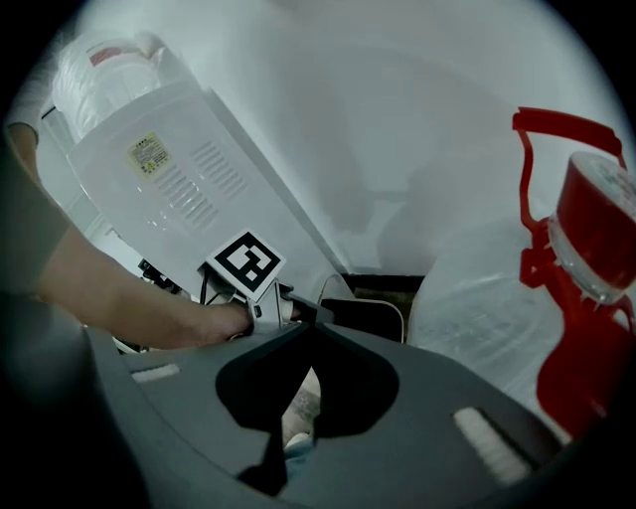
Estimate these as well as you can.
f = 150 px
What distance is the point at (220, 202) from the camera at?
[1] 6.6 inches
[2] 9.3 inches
2

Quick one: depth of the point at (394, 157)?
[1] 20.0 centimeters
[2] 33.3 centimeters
1

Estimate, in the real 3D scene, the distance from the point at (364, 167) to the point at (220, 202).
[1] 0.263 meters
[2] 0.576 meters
1

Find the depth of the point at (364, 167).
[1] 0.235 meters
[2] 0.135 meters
1

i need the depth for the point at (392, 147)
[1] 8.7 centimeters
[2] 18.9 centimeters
2

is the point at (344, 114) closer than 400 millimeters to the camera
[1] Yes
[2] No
1

